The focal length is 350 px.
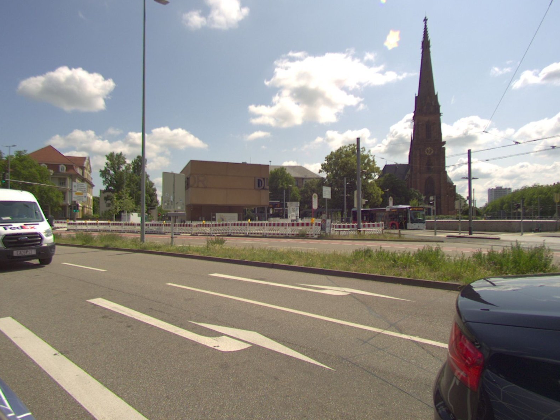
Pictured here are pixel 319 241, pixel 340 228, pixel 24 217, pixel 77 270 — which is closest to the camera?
pixel 77 270

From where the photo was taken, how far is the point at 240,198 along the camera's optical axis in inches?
1574

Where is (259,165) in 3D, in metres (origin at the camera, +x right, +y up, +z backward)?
(-2.32, 5.01, -40.93)

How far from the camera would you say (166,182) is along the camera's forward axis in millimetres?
15045

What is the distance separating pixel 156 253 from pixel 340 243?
1003 cm

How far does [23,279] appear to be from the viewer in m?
8.54

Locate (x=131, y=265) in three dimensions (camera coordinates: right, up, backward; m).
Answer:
(-4.56, -1.65, -10.82)

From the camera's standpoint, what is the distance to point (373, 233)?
26.4 meters

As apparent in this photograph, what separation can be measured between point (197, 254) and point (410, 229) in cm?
3330

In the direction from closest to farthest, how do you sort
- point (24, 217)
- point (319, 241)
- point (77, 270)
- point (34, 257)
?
point (77, 270) < point (34, 257) < point (24, 217) < point (319, 241)

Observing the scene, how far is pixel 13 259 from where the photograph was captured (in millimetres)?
10078

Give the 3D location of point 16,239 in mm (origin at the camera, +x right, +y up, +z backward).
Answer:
(-7652, -827, -10122)

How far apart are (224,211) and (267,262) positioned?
33.6 metres

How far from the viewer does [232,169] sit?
3970cm

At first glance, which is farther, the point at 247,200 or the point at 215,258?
the point at 247,200

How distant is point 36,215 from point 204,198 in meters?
27.0

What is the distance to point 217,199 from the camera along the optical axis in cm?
3897

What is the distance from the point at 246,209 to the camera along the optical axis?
155 ft

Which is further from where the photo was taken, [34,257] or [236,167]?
[236,167]

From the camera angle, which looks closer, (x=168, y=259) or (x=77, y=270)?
(x=77, y=270)

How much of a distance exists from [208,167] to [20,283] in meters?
31.4

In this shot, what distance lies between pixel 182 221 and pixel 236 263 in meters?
31.8

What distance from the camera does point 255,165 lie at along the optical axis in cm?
4077
